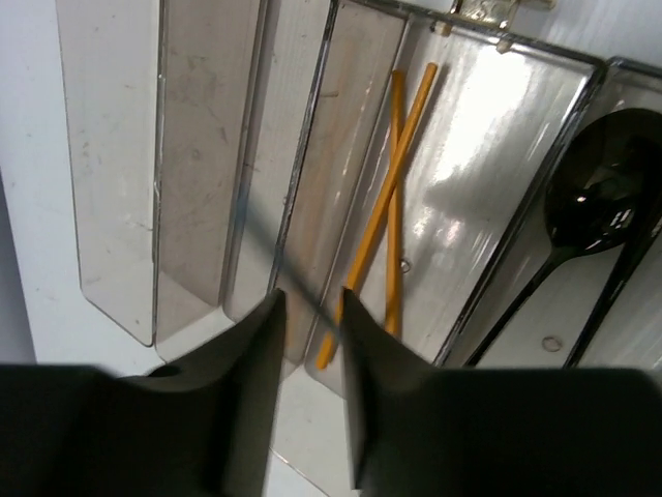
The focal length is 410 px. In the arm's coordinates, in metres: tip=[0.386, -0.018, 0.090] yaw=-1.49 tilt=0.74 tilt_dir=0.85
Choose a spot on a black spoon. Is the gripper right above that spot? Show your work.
Black spoon: at (601, 175)
Spot straight below the gripper: (396, 241)
Gap right in the picture ≈ 0.081 m
Gap up in the picture ≈ 0.043 m
Picture right, in the arm's axes = (cos(yaw), sin(yaw)) = (cos(-1.49), sin(-1.49)) = (0.081, -0.997)
Picture up, in the arm's axes = (-sin(yaw), cos(yaw)) = (0.997, 0.081)
Move = gap right · picture right + gap up · picture up = 0.081 · (0.081, -0.997) + 0.043 · (0.997, 0.081) = (0.049, -0.077) m
Goal = tip + move = (0.386, -0.018) + (0.049, -0.077) = (0.435, -0.095) m
Length of the move = √(0.049² + (-0.077)²) = 0.091 m
Lined up (within 0.02 m)? 0.091 ≥ 0.02, so no
